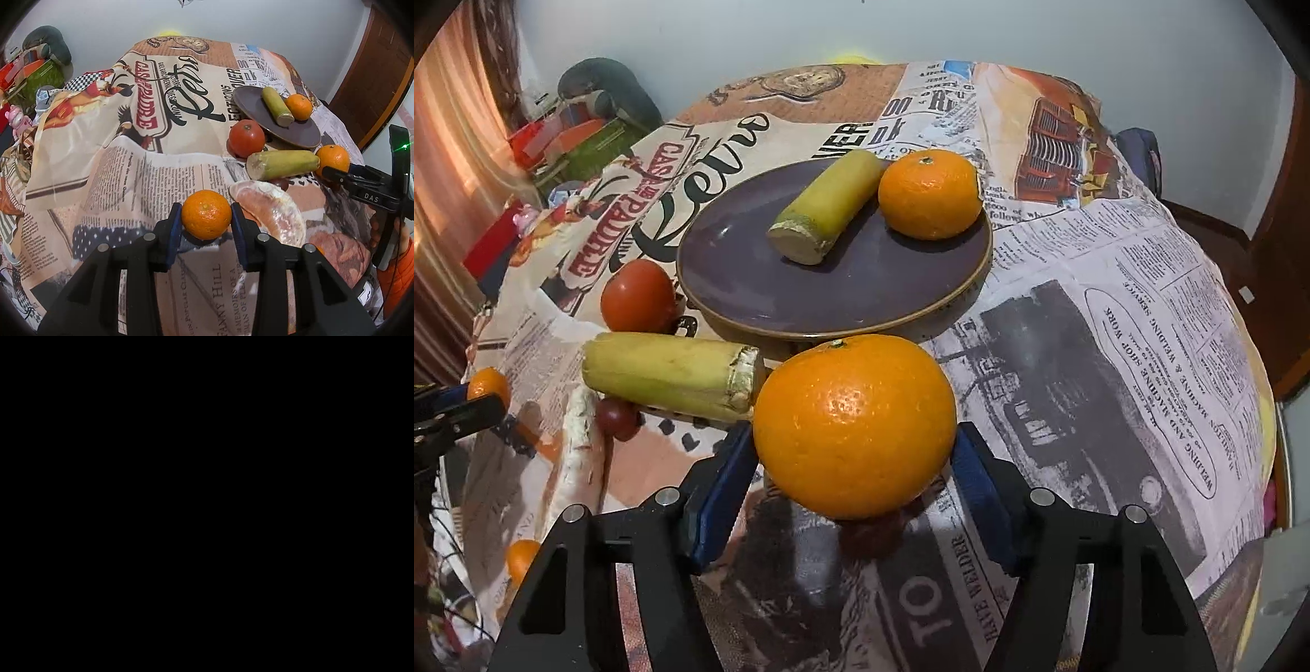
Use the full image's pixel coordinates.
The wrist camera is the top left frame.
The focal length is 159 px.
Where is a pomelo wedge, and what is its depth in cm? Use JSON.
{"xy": [268, 209], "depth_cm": 15.2}
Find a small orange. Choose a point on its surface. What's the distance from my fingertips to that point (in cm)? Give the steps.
Where the fingertips would meet: pixel (207, 208), depth ≈ 13.1 cm
Small orange: pixel (207, 217), depth ≈ 9.9 cm
Forward = object depth - fingertip depth = 9.9 - 13.1 = -3.2 cm
Right of the fingertips ≈ 0.0 cm
Down from the fingertips ≈ -0.2 cm
Total distance = √(forward² + right² + down²) = √((-3.2)² + 0.0² + (-0.2)²) = 3.2 cm
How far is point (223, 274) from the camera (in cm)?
11.7
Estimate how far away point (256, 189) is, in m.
0.164
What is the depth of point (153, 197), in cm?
15.7
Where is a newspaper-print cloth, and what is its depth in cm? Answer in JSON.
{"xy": [145, 171], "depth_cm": 17.0}
